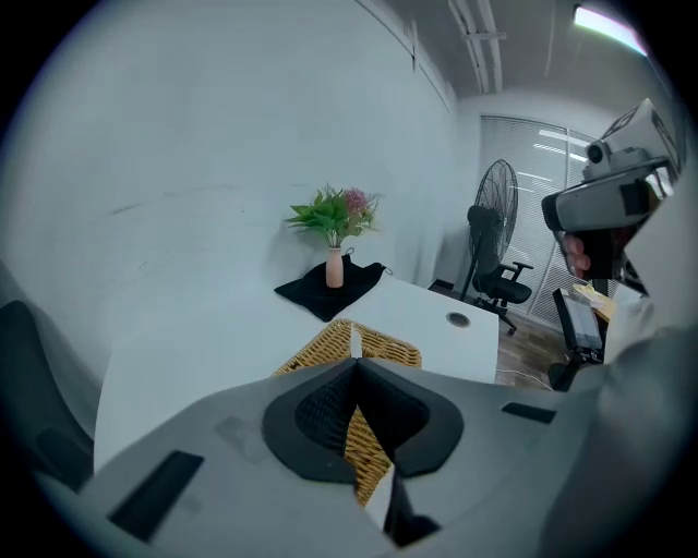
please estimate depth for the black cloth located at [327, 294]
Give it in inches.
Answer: Approximately 18.0 inches
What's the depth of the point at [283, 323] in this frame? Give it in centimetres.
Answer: Approximately 35.6 centimetres
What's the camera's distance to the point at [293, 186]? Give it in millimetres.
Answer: Approximately 437 millimetres
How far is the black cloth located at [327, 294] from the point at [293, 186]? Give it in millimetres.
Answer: Approximately 335 millimetres
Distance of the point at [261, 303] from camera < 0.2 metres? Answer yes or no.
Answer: No
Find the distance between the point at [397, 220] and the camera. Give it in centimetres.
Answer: Approximately 92.7 centimetres
